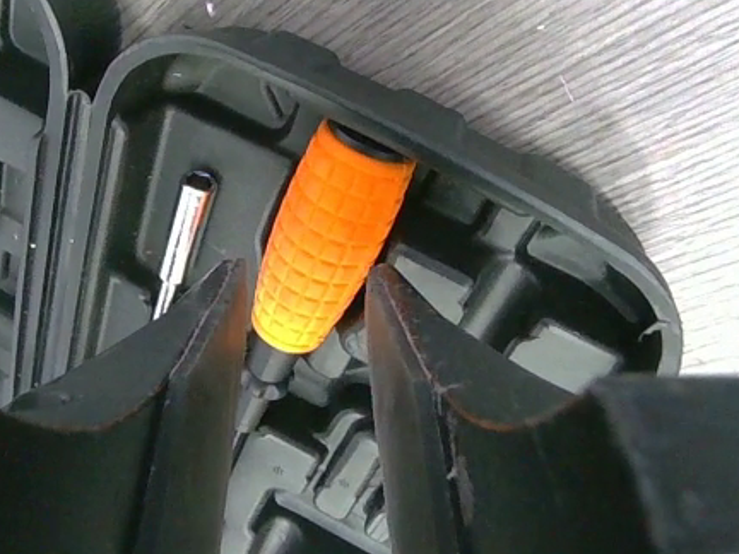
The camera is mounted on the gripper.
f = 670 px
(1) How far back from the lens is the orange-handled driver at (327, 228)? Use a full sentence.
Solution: The depth of the orange-handled driver at (327, 228) is 0.152 m.
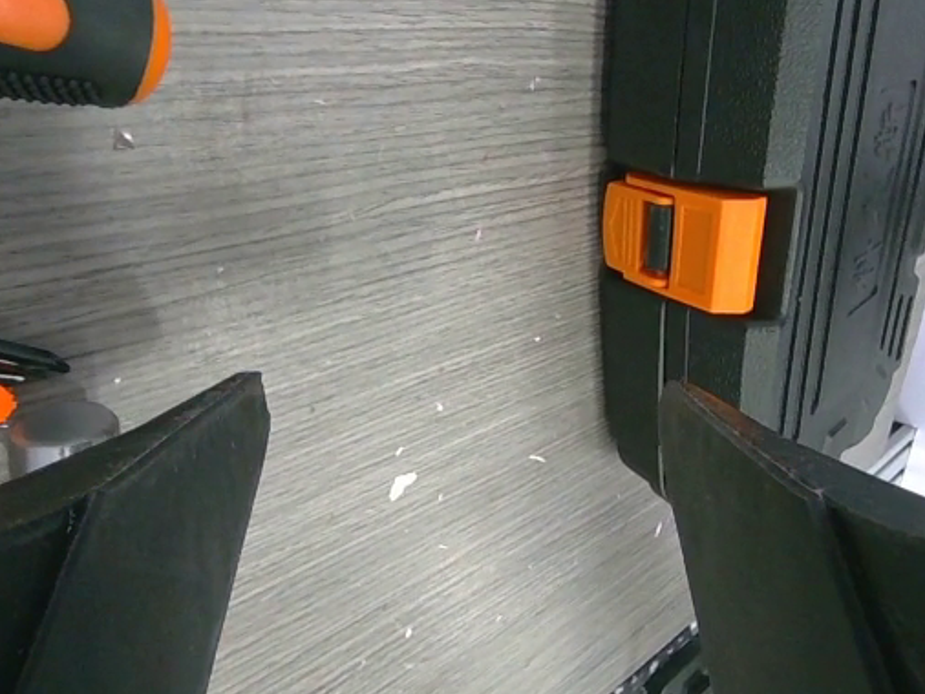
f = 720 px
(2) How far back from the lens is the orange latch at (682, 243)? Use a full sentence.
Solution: The depth of the orange latch at (682, 243) is 0.223 m.
